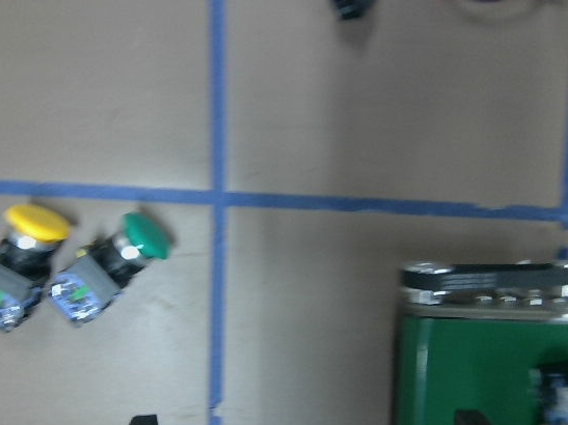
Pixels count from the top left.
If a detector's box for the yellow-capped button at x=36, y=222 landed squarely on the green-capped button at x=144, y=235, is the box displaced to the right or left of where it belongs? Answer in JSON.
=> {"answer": "right"}
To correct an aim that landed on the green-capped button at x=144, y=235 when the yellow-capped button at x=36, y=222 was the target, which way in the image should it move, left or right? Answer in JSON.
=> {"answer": "left"}
